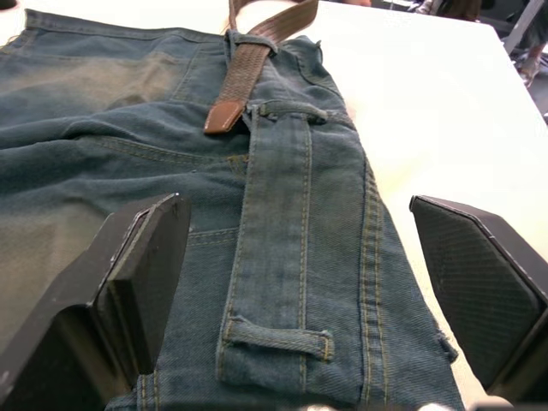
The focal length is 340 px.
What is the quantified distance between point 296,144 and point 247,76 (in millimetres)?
87

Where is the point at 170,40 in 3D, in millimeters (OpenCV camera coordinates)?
(-110, -175, 359)

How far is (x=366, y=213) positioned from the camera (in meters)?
0.20

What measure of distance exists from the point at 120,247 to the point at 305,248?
13.2cm

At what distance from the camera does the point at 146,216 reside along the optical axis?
0.07 m

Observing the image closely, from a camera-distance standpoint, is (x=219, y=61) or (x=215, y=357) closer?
(x=215, y=357)

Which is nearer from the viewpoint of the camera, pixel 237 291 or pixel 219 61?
pixel 237 291

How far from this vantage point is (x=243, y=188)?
22.0 centimetres

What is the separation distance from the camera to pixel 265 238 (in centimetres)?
19.0

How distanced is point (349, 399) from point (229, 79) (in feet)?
0.77

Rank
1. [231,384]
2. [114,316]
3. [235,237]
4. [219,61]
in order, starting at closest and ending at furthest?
[114,316]
[231,384]
[235,237]
[219,61]

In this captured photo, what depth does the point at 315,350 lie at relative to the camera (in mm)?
147

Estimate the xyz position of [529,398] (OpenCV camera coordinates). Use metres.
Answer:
(0.047, 0.035, 0.061)

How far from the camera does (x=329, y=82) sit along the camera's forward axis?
11.55 inches

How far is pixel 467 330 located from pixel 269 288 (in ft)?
0.35

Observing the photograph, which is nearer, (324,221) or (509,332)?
(509,332)

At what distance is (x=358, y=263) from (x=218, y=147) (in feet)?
0.41

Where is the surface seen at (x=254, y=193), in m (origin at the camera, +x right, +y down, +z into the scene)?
(-0.011, -0.006, 0.204)

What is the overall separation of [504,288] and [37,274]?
214 mm

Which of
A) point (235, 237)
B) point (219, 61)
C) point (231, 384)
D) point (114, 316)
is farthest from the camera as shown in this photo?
point (219, 61)

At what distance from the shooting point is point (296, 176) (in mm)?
213

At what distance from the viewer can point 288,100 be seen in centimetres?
25.2

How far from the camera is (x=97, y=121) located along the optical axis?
226mm
